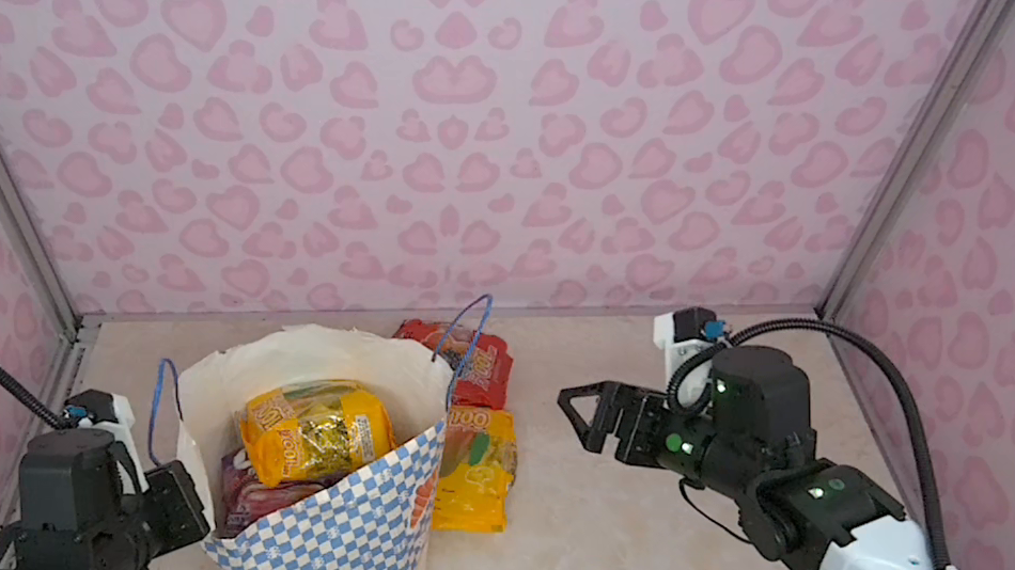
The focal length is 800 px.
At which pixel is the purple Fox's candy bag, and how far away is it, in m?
(244, 499), 0.869 m
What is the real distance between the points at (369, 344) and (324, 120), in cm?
33.8
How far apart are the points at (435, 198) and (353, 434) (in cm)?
42.8
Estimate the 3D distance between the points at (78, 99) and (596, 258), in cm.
73.7
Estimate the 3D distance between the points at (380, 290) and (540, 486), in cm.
39.4
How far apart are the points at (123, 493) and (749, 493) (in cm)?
48.5
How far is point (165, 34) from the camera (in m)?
0.93
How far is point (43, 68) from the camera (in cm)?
95.5
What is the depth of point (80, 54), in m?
0.94
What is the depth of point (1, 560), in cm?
53.2
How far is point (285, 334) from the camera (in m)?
0.85
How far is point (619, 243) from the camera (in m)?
1.18
